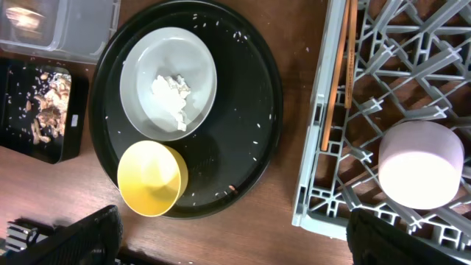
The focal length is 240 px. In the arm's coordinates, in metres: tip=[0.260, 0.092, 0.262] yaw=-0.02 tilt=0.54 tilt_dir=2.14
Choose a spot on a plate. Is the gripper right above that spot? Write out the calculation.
Plate: pixel (171, 54)
Spot straight below the gripper: (291, 157)
Offset right in the image: about -0.203 m
Offset up in the image: about 0.172 m
Image right, in the arm's axes = (cos(yaw), sin(yaw)) = (cos(-0.02), sin(-0.02)) = (1.000, -0.020)
Image up, in the arm's axes = (-sin(yaw), cos(yaw)) = (0.020, 1.000)
Move = offset right * image right + offset up * image up = -0.203 * (1.000, -0.020) + 0.172 * (0.020, 1.000) = (-0.200, 0.176) m
New position = tip + move = (0.260, 0.092) + (-0.200, 0.176) = (0.060, 0.268) m
Length of the move = sqrt((-0.200)^2 + 0.176^2) = 0.266 m
Lined up (within 0.02 m)? 0.266 >= 0.02, so no
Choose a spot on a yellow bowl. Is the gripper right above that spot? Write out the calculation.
Yellow bowl: pixel (152, 169)
Spot straight below the gripper: (291, 157)
Offset right in the image: about -0.240 m
Offset up in the image: about -0.030 m
Image right, in the arm's axes = (cos(yaw), sin(yaw)) = (cos(-0.02), sin(-0.02)) = (1.000, -0.020)
Image up, in the arm's axes = (-sin(yaw), cos(yaw)) = (0.020, 1.000)
Move = offset right * image right + offset up * image up = -0.240 * (1.000, -0.020) + (-0.030) * (0.020, 1.000) = (-0.241, -0.025) m
New position = tip + move = (0.260, 0.092) + (-0.241, -0.025) = (0.019, 0.067) m
Length of the move = sqrt((-0.241)^2 + (-0.025)^2) = 0.242 m
Lined up (within 0.02 m)? 0.242 >= 0.02, so no
